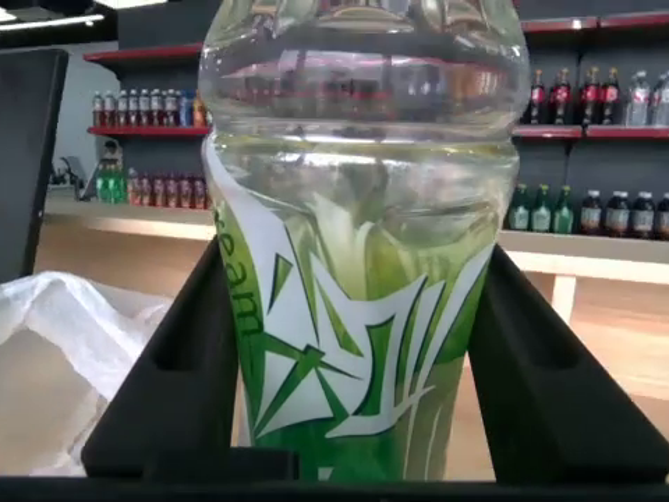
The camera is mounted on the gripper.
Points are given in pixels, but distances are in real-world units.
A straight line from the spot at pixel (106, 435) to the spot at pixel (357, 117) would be 0.062 m long.
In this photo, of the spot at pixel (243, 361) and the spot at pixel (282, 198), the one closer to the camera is the spot at pixel (282, 198).
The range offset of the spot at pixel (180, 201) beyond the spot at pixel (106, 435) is 2.149 m.
